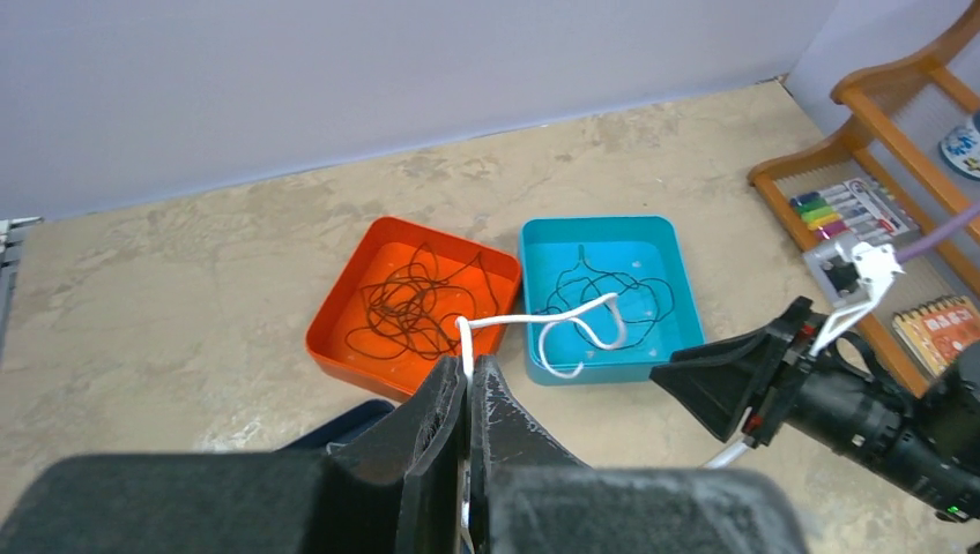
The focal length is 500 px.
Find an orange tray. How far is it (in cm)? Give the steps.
Pixel: (348, 345)
Edges: (367, 388), (458, 237)
Size in the image = sqrt((458 - 367)**2 + (388 - 237)**2) = 176 px
True size ~ 19.5 cm
Distance from the camera = focal length * true size / size in the image = 500 * 19.5 / 176 = 55.4 cm
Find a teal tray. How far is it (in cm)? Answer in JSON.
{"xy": [577, 248], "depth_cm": 63.0}
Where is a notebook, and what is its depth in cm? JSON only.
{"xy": [937, 328], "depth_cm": 56.2}
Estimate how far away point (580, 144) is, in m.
0.722
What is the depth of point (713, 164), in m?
0.712
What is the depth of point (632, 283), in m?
0.610
